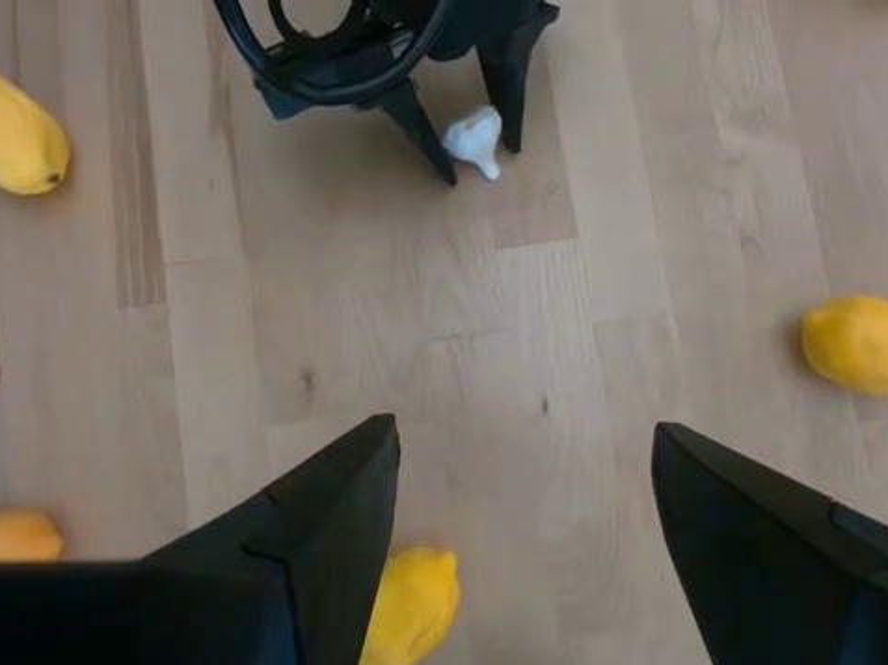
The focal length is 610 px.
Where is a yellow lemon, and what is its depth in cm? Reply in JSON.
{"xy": [872, 351], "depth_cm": 29.9}
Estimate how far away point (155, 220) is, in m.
0.339
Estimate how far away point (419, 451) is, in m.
0.328
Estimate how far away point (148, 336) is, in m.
0.331
